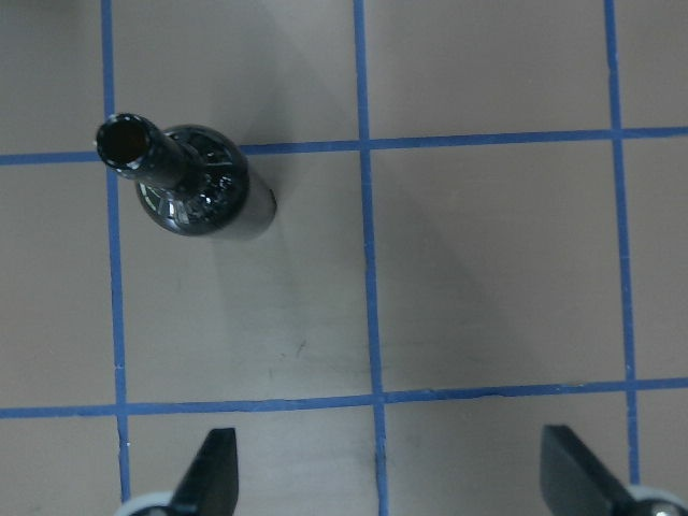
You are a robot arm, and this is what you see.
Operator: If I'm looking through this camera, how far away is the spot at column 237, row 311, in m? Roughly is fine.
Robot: 0.47 metres.
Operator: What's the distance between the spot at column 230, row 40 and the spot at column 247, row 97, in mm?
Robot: 57 millimetres.
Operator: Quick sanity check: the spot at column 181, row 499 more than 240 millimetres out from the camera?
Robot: No.
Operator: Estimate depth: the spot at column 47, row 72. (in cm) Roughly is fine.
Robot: 47 centimetres.
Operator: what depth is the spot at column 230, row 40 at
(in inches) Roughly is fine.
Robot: 19 inches.
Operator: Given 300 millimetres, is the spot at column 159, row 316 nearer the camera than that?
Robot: No.
